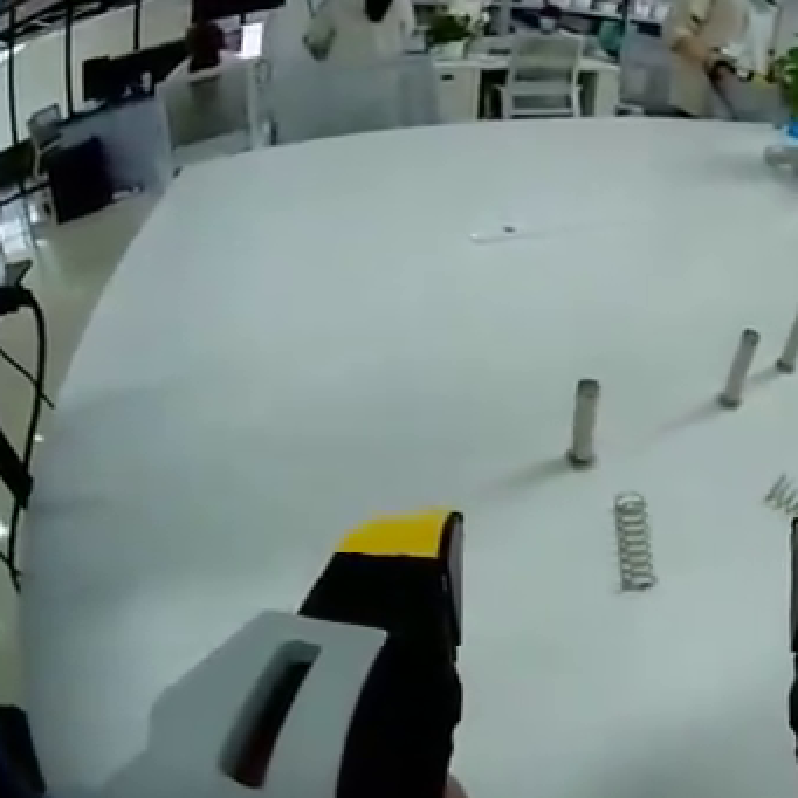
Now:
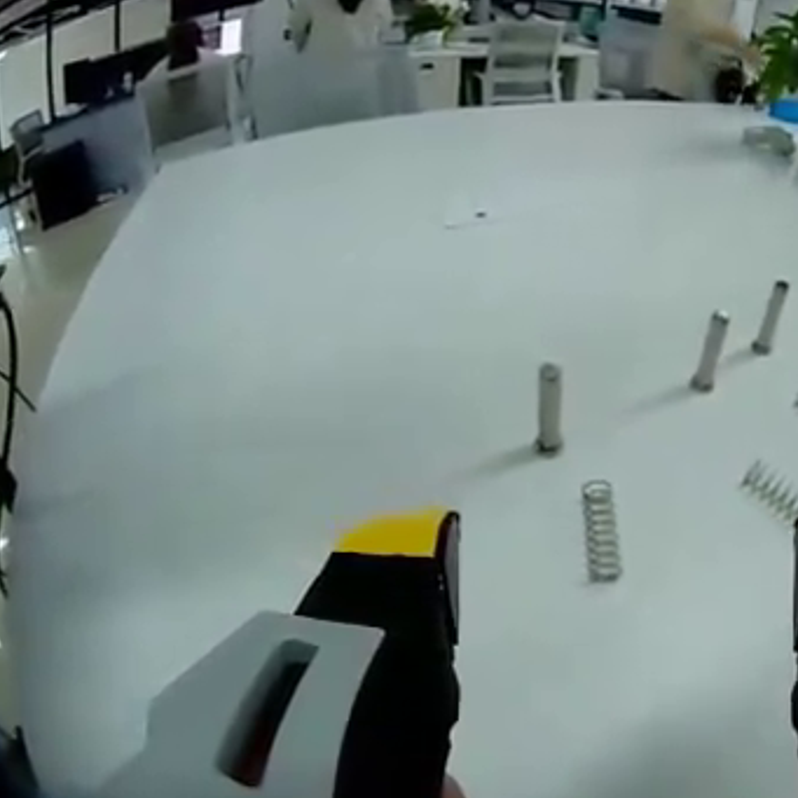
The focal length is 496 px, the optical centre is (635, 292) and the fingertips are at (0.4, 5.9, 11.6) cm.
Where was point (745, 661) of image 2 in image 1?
[758, 668]
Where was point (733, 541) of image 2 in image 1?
[757, 554]
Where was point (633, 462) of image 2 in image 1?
[664, 475]
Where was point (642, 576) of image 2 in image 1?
[671, 586]
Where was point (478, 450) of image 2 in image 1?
[508, 462]
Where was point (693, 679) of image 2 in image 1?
[717, 685]
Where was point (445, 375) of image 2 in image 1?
[476, 388]
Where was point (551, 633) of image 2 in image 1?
[582, 639]
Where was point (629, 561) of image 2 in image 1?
[660, 572]
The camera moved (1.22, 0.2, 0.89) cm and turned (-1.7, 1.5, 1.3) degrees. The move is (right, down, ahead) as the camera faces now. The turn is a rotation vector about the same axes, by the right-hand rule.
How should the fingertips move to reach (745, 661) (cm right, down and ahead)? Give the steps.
In image 1: (758, 668)
Lens distortion: too large to triangulate
Depth by eye ≈ 16.9 cm
Right of the camera ≈ 4.8 cm
Down from the camera ≈ 16.1 cm
From the fingertips = (right, down, depth) - fingertips = (4.8, 16.1, 16.9) - (0.4, 5.9, 11.6) = (4.4, 10.2, 5.3) cm
Between the fingers? no
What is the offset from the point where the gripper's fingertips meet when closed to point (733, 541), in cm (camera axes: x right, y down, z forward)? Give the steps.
In image 1: (757, 554)
Lens distortion: too large to triangulate
Depth by eye ≈ 22.7 cm
Right of the camera ≈ 5.0 cm
Down from the camera ≈ 12.7 cm
From the fingertips = (right, down, depth) - fingertips = (5.0, 12.7, 22.7) - (0.4, 5.9, 11.6) = (4.6, 6.8, 11.1) cm
Between the fingers? no
